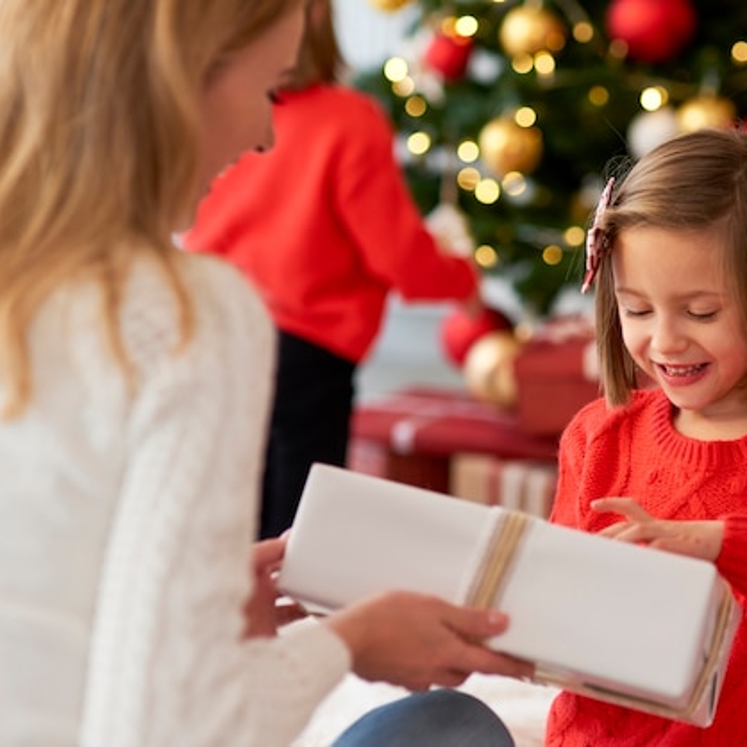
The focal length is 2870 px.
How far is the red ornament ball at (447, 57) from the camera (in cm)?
577.9
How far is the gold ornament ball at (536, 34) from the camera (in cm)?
558.5
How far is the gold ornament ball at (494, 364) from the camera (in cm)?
548.6
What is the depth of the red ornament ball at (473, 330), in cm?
583.4
